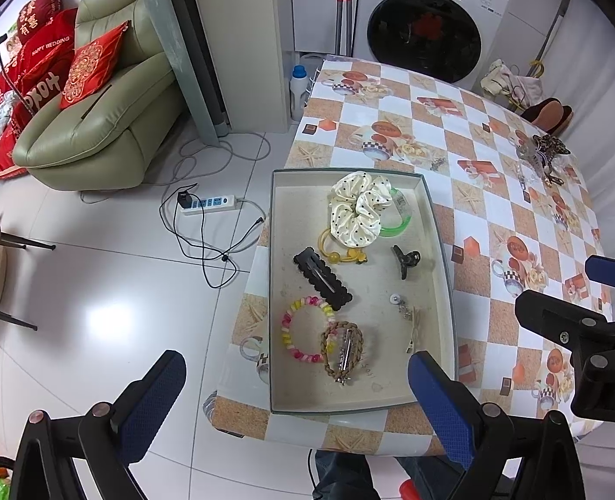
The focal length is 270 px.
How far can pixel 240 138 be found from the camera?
1158 millimetres

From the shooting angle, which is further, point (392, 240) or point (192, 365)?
point (192, 365)

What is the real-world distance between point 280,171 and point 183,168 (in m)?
0.96

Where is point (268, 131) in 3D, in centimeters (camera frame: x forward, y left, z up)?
(117.0, 17.8, 56.2)

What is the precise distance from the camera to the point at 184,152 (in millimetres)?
1134

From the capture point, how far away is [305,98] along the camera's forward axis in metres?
1.07

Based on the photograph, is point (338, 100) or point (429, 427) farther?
point (338, 100)

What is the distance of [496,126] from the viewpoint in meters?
0.46

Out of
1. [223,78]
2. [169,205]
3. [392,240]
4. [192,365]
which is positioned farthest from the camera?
[169,205]

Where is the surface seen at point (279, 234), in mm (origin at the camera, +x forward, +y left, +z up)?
(341, 35, 20)

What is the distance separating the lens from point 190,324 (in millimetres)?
846

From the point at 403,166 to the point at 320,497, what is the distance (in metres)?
0.62

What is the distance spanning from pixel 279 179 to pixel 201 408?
79.9 centimetres

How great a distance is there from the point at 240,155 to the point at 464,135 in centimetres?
93.3

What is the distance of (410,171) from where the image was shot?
1.290 ft

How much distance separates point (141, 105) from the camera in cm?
66.4

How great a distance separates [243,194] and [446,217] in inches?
33.05

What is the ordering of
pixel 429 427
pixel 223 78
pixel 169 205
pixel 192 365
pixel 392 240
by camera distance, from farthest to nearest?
pixel 169 205, pixel 223 78, pixel 192 365, pixel 392 240, pixel 429 427

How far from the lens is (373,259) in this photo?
0.33 m

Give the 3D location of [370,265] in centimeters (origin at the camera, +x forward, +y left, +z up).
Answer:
(32.5, -7.8, -1.8)

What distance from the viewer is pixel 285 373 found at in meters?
0.27

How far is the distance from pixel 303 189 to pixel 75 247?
126.7 centimetres
